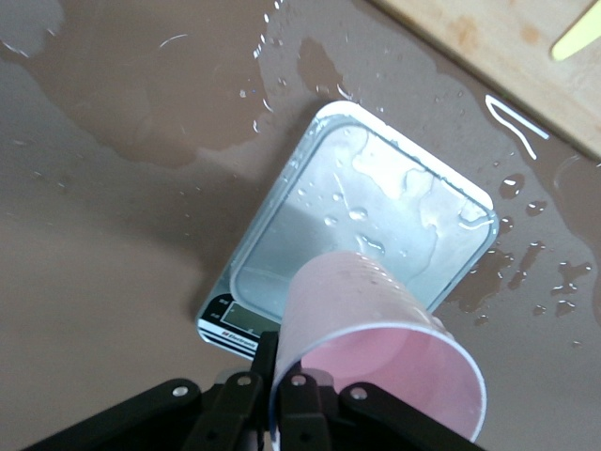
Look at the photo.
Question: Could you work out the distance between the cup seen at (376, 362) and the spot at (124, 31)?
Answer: My estimate is 239mm.

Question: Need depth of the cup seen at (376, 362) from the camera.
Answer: It's roughly 195mm from the lens.

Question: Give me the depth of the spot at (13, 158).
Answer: It's roughly 236mm from the lens.

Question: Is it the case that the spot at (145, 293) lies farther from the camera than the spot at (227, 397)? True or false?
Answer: true

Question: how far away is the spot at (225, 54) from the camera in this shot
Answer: 223mm.

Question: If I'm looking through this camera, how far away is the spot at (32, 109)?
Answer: Depth: 226mm.

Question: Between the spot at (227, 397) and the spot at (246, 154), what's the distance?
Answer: I get 174mm.

